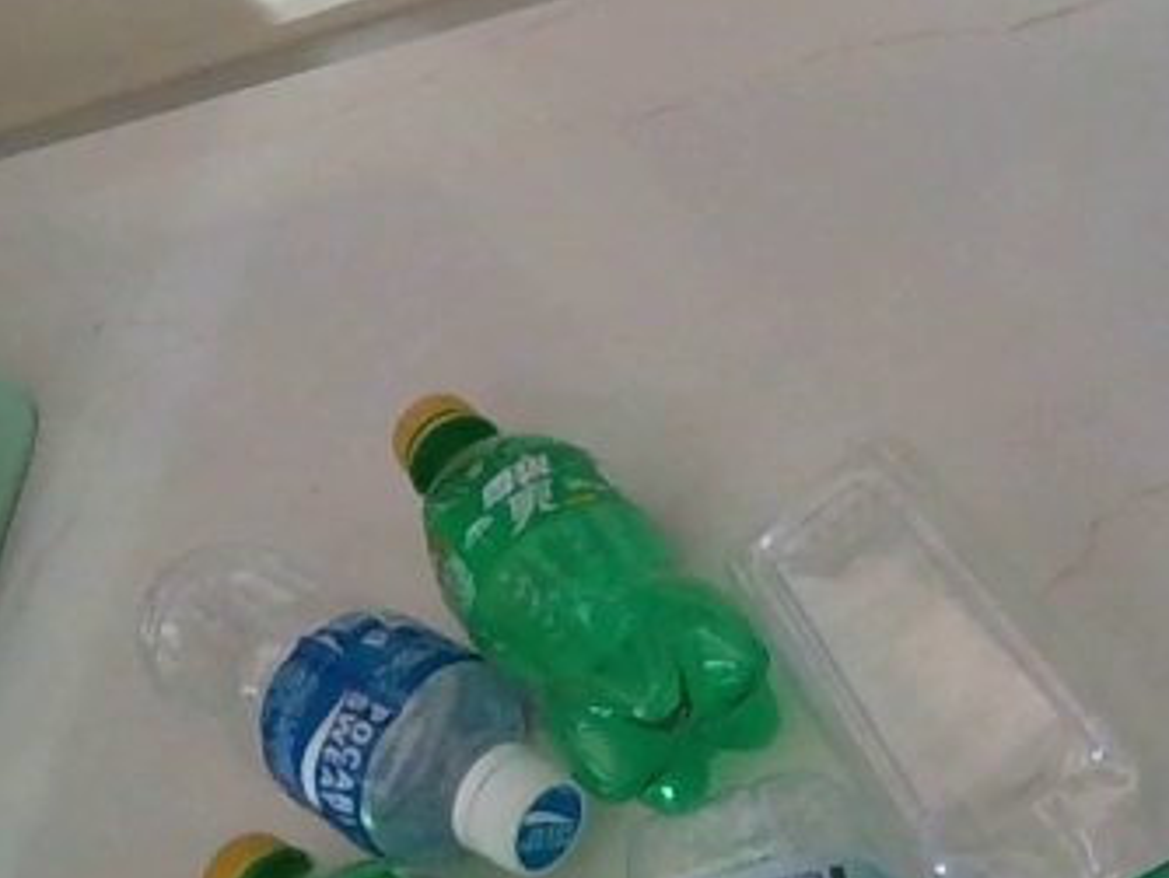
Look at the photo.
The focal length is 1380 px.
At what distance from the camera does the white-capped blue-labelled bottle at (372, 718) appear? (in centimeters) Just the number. 36.7
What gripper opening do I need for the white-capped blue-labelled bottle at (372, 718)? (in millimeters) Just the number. 58
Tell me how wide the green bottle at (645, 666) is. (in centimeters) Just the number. 5.6
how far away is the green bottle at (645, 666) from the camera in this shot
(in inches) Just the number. 13.3
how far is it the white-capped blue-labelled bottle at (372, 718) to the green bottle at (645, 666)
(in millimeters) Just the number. 80
